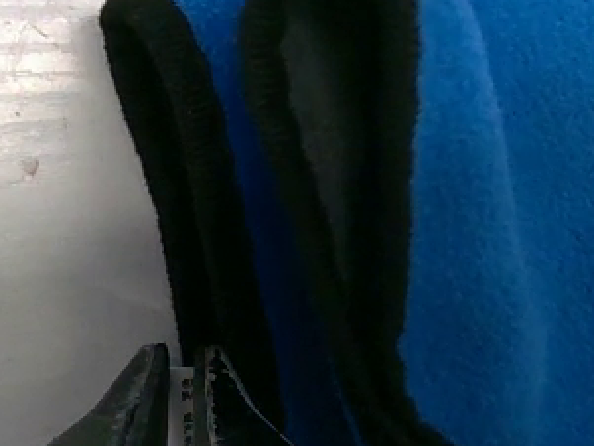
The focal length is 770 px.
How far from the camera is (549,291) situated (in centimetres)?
16.3

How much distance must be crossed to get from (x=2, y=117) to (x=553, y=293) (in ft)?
0.376

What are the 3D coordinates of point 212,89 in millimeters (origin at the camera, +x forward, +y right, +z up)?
(133, -15, 23)

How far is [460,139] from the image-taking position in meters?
0.131

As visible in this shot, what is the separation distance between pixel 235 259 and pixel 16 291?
0.132 feet

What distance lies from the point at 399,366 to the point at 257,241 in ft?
0.106

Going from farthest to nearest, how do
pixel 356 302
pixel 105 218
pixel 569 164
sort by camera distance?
pixel 569 164, pixel 105 218, pixel 356 302

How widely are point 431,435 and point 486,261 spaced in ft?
0.101

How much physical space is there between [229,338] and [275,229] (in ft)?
0.068

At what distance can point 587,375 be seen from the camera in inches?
6.64

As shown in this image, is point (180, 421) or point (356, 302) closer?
point (356, 302)

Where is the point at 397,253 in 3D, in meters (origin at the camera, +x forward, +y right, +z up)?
(0.123, 0.016, -0.005)

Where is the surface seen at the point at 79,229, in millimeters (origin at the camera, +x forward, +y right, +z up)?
(142, -41, -1)

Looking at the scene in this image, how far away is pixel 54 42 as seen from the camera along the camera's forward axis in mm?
140

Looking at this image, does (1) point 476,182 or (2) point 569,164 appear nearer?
(1) point 476,182

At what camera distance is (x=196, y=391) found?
12.9 centimetres

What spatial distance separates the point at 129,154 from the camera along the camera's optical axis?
147 mm

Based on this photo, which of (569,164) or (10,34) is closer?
(10,34)

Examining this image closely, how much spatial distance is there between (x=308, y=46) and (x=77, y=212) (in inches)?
2.08

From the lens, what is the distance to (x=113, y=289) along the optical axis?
0.475 feet

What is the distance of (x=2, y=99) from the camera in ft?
0.442

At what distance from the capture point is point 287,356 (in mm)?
135

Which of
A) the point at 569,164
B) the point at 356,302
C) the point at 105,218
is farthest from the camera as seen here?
the point at 569,164
